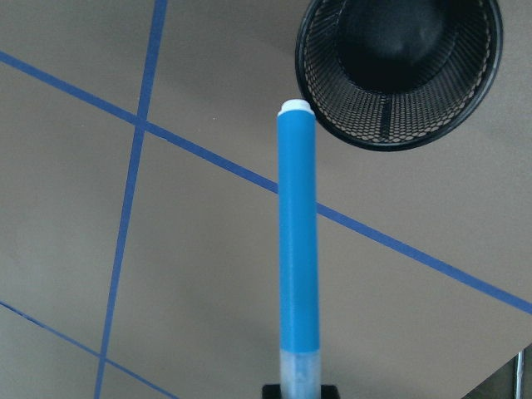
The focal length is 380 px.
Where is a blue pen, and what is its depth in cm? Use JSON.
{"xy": [296, 120], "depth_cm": 13.9}
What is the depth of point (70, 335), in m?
0.573
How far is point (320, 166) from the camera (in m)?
0.321
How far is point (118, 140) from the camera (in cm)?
37.0
